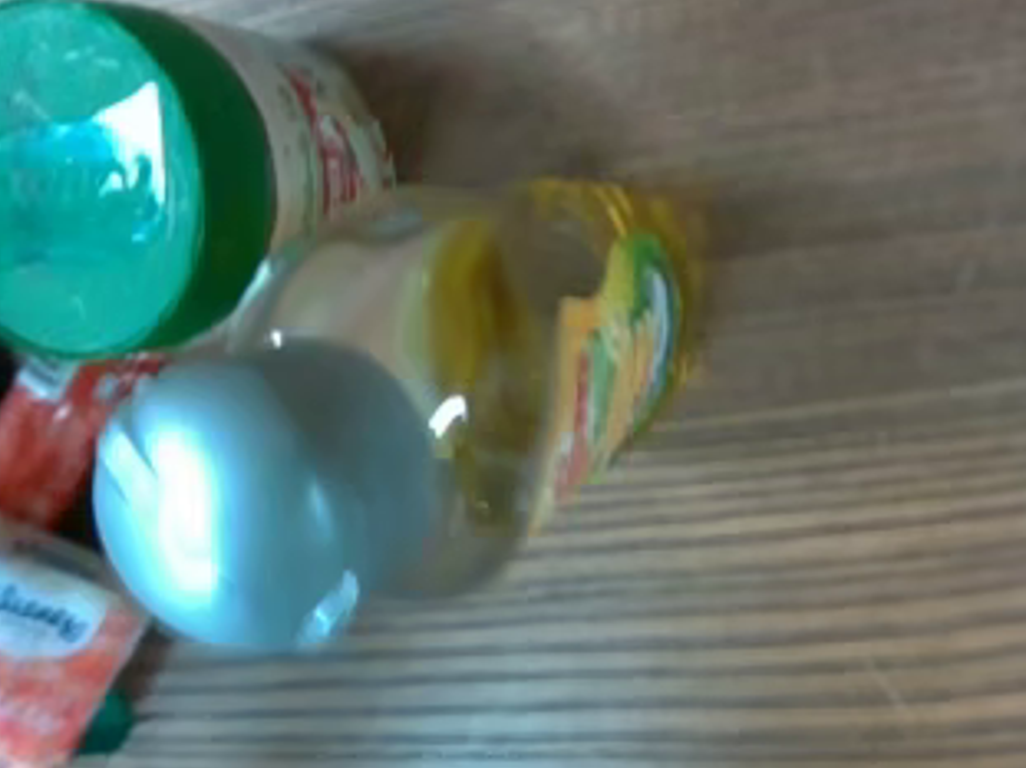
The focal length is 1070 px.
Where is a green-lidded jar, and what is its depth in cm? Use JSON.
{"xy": [143, 140], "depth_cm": 18.7}
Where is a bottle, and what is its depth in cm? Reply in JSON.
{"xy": [334, 466], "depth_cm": 10.8}
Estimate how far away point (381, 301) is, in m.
0.13
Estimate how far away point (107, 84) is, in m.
0.19
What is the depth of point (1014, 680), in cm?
24.9
